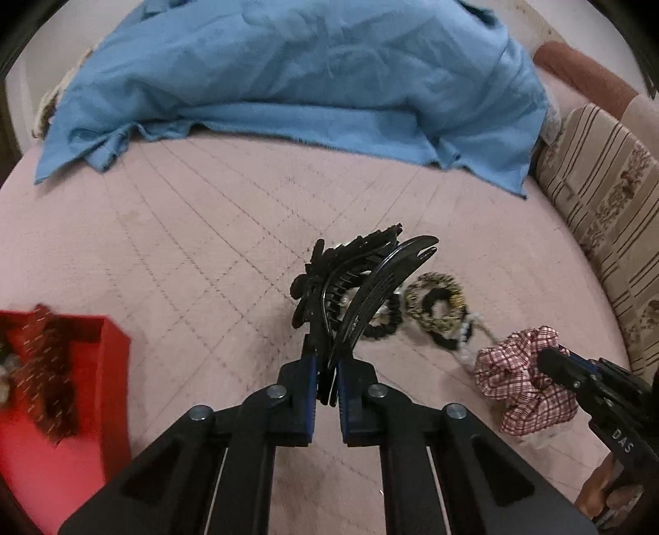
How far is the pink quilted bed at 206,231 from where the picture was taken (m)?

0.202 m

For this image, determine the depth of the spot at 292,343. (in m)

0.166 m

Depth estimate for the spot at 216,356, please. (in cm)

14.9 cm

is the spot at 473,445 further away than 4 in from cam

no

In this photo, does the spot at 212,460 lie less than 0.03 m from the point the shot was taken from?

no

